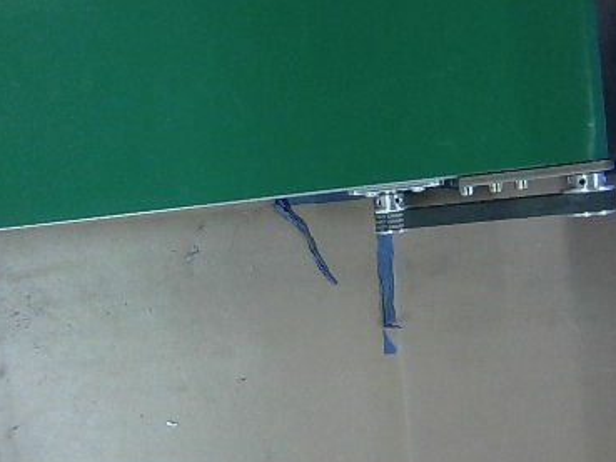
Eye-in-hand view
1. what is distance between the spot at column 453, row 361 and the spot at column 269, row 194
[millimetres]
That's roughly 166mm.
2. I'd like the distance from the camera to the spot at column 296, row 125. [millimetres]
Its depth is about 398mm.
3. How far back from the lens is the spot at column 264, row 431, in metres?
0.481m.
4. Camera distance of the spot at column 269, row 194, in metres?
Depth: 0.398m.
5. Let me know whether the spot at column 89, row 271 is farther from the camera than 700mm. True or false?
False.
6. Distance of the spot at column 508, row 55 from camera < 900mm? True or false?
True.
